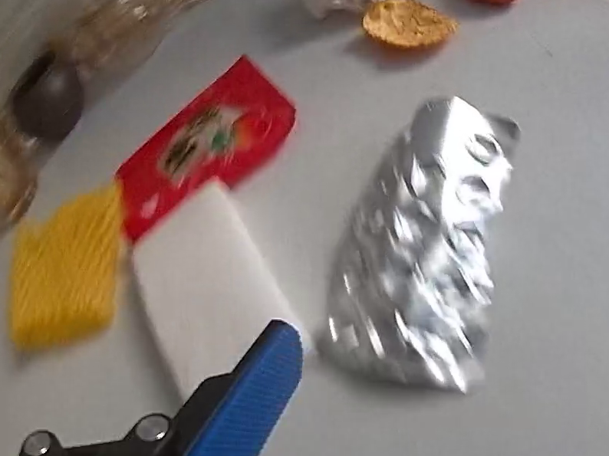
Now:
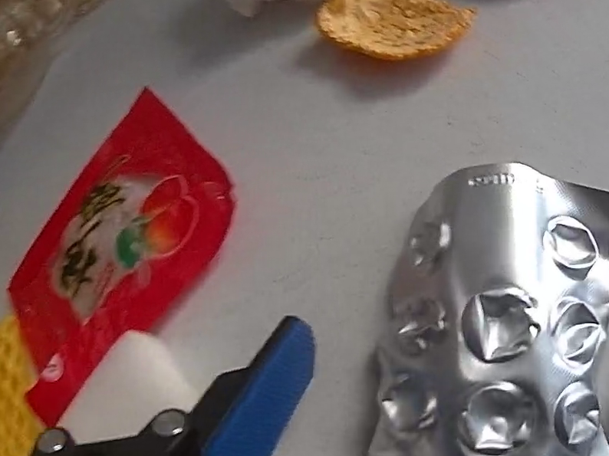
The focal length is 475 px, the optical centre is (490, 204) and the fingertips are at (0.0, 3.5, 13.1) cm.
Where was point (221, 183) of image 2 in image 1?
[288, 109]
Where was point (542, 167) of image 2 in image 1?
[474, 104]
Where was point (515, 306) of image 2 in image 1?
[436, 168]
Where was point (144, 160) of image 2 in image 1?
[238, 96]
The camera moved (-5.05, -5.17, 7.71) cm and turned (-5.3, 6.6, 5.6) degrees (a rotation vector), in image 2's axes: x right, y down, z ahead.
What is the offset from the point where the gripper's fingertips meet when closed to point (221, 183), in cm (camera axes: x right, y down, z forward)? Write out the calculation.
Match in image 1: (288, 109)
Lens distortion: too large to triangulate
Estimated depth ~ 13.6 cm
Right of the camera ~ -8.7 cm
Down from the camera ~ -0.7 cm
Offset = (right, down, depth) - fingertips = (-8.7, -0.7, 13.6) - (0.0, 3.5, 13.1) = (-8.7, -4.2, 0.5) cm
If I closed now, would that point be between the fingertips? no
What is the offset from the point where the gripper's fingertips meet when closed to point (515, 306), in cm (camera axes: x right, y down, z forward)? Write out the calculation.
Match in image 1: (436, 168)
Lens distortion: small
Corrected for the turn = (436, 168) rotated by (5.3, -6.6, -5.6) degrees = (373, 131)
Shift in y = 131 - 306 = -175 px
Pixels from centre = 131 - 204 = -73 px
Depth = (focal length * move down - pixels from centre * move ahead) / shift = (475 * (-5.17) - (-73) * 7.71) / (-175) = (-2455.75 - (-562.83)) / (-175) = -1892.92 / (-175) = 10.8 cm
Right of the camera = (x - centre x) * depth / focal length = (515 - 490) * 10.8 / 475 = 0.6 cm
Down from the camera = (y - centre y) * depth / focal length = (306 - 204) * 10.8 / 475 = 2.3 cm
Offset = (right, down, depth) - fingertips = (0.6, 2.3, 10.8) - (0.0, 3.5, 13.1) = (0.6, -1.2, -2.3) cm
If I closed now, would that point be between the fingertips? maybe
